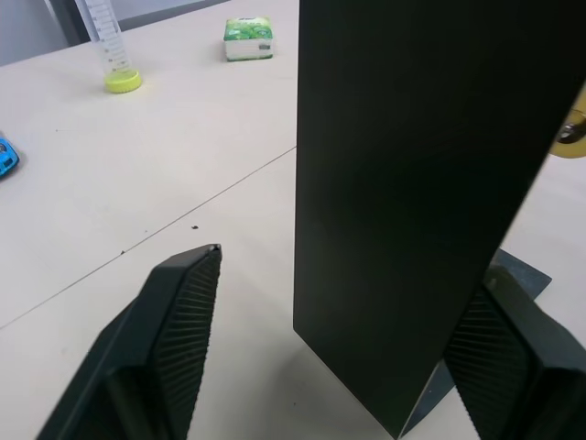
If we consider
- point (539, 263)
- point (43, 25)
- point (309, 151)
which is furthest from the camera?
point (43, 25)

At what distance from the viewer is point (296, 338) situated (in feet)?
0.552

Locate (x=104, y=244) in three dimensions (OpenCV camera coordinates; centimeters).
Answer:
(-11.7, 1.4, 22.8)

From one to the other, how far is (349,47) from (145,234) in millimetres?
195

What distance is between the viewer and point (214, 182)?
0.265 m

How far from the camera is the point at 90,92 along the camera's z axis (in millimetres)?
408

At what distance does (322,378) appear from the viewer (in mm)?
154

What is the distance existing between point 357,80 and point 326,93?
10mm

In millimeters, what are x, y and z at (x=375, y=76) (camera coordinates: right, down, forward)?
(17, -29, 71)

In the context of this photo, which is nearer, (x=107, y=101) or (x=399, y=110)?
(x=399, y=110)

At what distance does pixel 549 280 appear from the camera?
182 mm

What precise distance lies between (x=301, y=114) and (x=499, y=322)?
2.57 inches

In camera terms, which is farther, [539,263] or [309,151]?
[539,263]

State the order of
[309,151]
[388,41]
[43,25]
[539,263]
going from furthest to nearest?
[43,25] → [539,263] → [309,151] → [388,41]

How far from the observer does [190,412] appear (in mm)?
75

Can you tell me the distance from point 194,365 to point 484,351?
0.058 m

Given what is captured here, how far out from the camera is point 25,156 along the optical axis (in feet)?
1.035

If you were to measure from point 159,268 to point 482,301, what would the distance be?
66mm

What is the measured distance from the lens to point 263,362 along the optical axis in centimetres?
16.1

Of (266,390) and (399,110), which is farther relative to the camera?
(266,390)

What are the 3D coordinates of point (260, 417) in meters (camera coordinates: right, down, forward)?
(-0.011, 0.079, 0.144)

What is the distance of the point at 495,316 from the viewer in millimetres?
66
